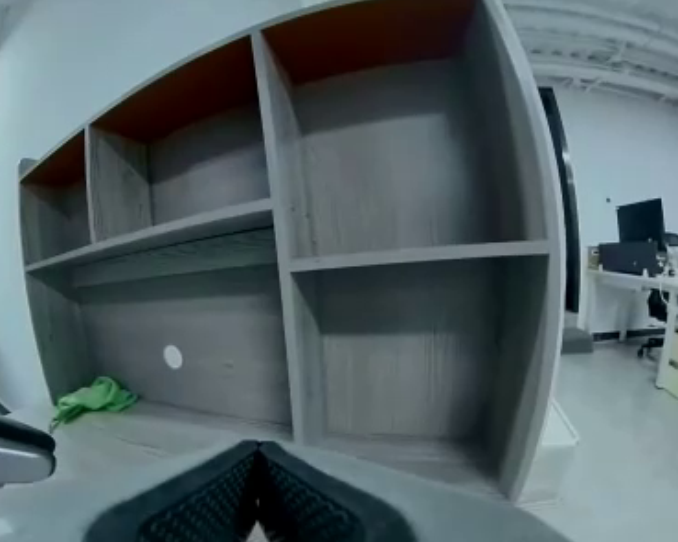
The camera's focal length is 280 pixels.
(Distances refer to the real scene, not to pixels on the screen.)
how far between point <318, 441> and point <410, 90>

Approx. 19.9 inches.

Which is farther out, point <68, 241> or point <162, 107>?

Point <68, 241>.

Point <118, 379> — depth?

Approx. 19.0 inches.

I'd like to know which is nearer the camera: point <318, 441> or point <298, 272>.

Point <298, 272>.

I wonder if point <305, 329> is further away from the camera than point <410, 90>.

No.

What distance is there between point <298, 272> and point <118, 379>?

Approx. 22.0 inches.

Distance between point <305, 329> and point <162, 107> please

Approx. 15.6 inches.

